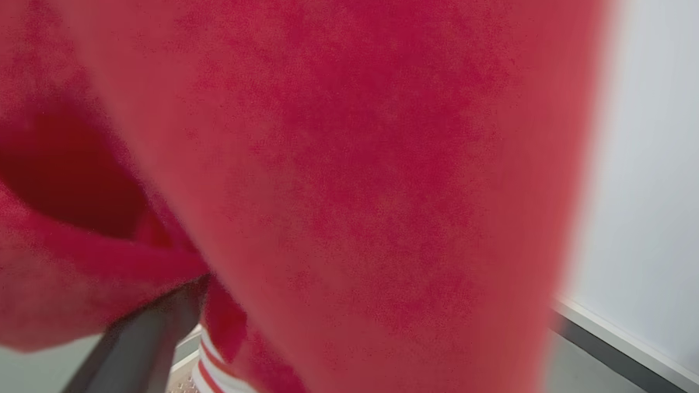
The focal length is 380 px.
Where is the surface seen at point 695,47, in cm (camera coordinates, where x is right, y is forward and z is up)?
(33.3, 39.6, 14.4)

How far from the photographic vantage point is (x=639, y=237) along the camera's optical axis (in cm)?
53.0

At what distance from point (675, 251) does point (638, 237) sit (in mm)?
40

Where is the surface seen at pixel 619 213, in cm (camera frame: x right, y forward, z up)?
(34.8, 53.3, -2.3)

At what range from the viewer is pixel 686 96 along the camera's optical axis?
42.0cm

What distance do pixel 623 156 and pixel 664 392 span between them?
0.35 metres

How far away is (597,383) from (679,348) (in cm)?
11.5

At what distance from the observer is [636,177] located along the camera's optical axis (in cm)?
50.1

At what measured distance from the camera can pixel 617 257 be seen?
0.56 metres

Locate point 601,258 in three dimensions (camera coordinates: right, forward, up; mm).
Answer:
(354, 578, -89)

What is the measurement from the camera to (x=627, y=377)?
583 mm

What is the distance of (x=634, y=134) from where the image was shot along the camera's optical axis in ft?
1.55

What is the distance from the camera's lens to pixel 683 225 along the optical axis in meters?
0.49

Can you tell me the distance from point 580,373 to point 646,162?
1.027 ft

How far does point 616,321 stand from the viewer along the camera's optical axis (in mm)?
597

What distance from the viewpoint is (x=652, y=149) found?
472mm
